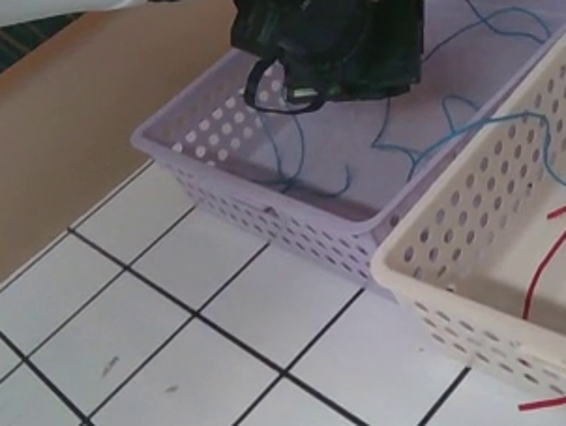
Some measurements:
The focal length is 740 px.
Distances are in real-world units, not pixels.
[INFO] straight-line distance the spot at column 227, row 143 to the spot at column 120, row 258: 126mm
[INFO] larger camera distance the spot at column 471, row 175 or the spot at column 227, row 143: The spot at column 227, row 143
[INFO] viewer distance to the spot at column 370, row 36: 480mm
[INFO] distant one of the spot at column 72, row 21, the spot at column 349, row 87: The spot at column 72, row 21
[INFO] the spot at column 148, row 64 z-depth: 772mm
